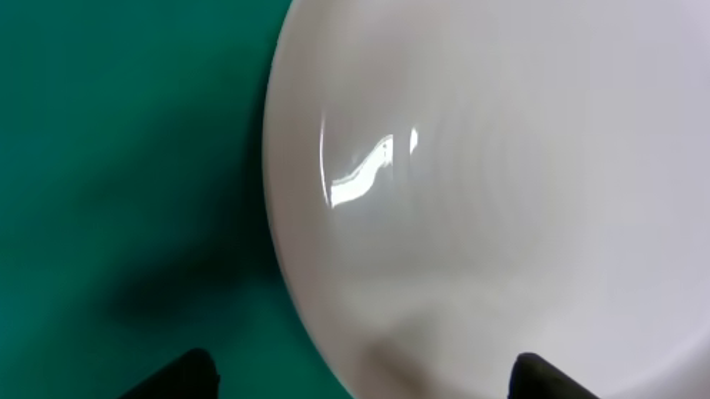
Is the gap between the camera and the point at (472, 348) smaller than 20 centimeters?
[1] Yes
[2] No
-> [1] Yes
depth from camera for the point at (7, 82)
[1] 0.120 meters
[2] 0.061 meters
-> [1] 0.120 meters
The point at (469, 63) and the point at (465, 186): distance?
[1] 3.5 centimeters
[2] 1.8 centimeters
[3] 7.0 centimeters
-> [1] 3.5 centimeters
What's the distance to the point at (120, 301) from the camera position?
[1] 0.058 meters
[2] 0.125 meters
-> [2] 0.125 meters
